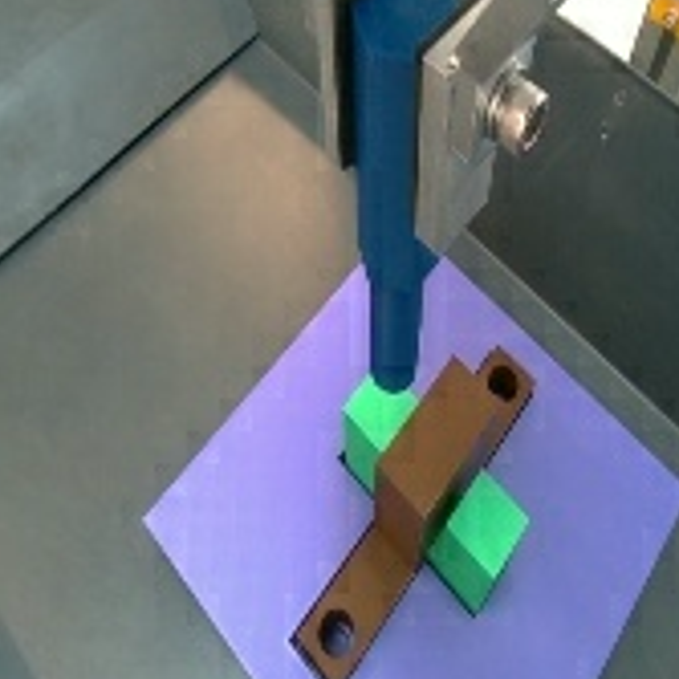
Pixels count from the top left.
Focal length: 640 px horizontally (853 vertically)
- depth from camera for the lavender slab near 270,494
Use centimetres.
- 37.9 cm, roughly.
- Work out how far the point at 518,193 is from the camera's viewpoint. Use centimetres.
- About 46.8 cm.
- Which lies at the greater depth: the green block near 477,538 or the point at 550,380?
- Probably the point at 550,380.
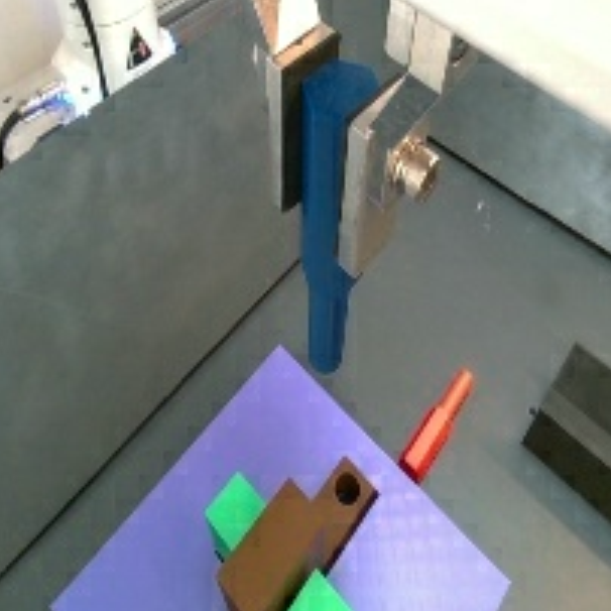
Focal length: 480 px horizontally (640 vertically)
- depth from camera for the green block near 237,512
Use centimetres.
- 30.1 cm, roughly.
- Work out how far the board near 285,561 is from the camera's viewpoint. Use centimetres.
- About 26.3 cm.
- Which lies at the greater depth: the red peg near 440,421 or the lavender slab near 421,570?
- Probably the red peg.
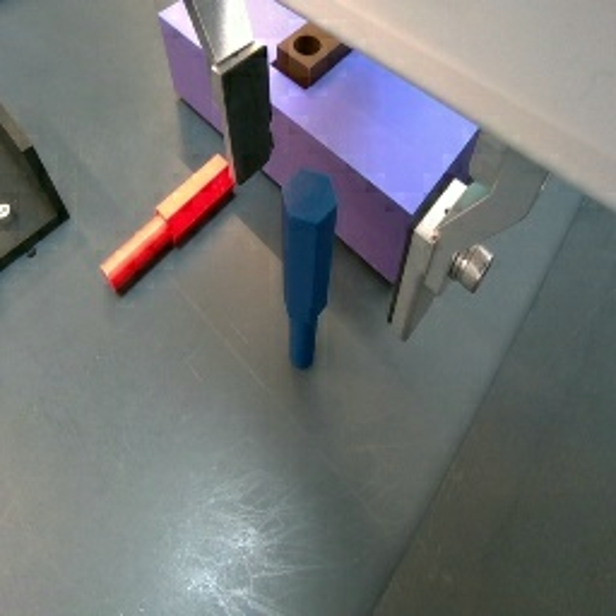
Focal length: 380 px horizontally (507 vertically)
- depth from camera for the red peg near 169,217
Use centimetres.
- 24.5 cm, roughly.
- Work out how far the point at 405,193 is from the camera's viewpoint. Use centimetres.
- About 21.0 cm.
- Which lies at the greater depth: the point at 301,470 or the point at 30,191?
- Probably the point at 30,191.
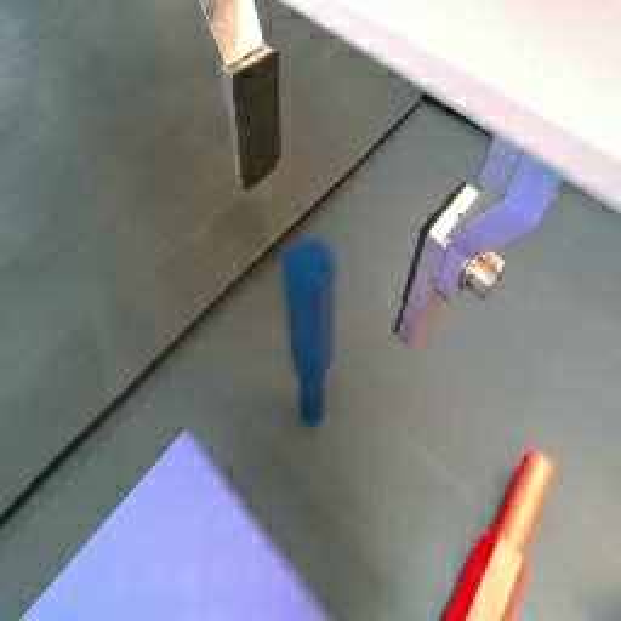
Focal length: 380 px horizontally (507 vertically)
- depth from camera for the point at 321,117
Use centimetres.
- 32.6 cm, roughly.
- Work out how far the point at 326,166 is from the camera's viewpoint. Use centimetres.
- About 32.9 cm.
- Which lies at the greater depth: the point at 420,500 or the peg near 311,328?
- Probably the point at 420,500.
